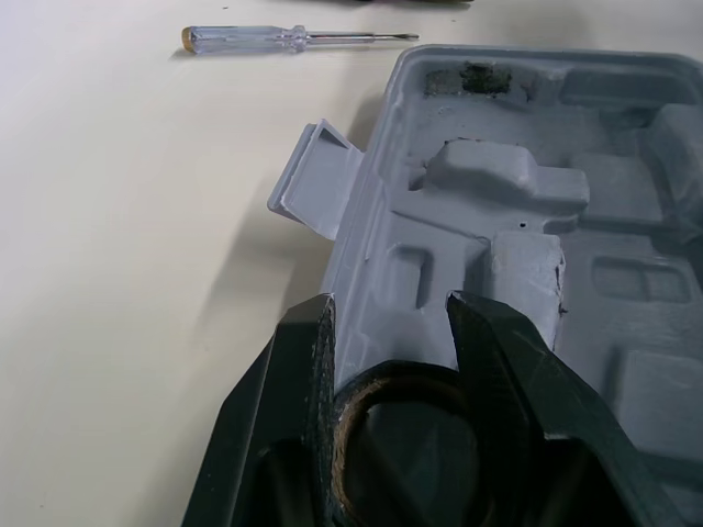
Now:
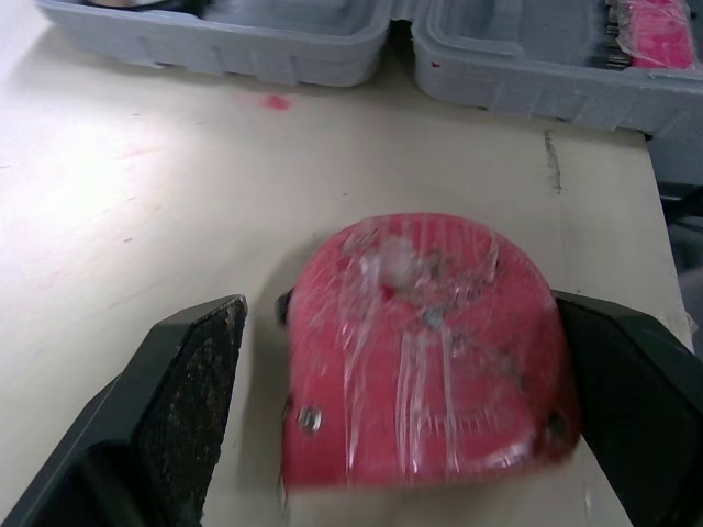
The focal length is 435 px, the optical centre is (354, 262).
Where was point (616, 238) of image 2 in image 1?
out of view
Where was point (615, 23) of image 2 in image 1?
out of view
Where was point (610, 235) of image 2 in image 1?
out of view
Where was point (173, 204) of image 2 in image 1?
out of view
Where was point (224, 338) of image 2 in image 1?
on the gripper
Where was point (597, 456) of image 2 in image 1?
on the gripper
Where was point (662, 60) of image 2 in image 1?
out of view
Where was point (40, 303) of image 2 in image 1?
out of view
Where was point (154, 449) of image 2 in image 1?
on the gripper
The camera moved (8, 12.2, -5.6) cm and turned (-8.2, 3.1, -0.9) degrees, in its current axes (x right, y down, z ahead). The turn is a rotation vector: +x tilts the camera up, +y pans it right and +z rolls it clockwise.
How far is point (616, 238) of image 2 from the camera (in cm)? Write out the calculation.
Match in image 1: out of view, so can't triangulate
Estimated depth ≈ 12.2 cm
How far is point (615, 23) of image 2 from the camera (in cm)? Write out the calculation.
Match in image 1: out of view, so can't triangulate
Estimated depth ≈ 15.1 cm
